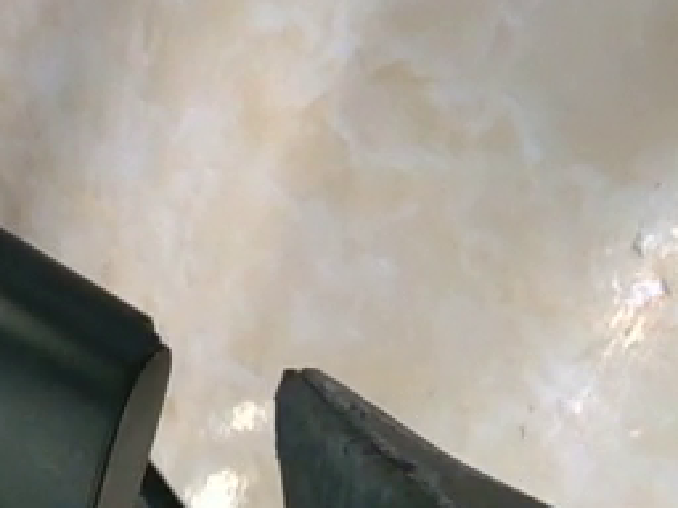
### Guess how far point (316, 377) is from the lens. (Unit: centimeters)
About 14.6 cm

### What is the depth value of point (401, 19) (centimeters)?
About 34.6 cm

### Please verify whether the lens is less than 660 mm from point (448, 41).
Yes

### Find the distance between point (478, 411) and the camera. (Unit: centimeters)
About 32.9 cm

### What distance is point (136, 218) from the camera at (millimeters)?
About 444 mm

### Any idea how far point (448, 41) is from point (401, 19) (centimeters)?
About 1.9 cm

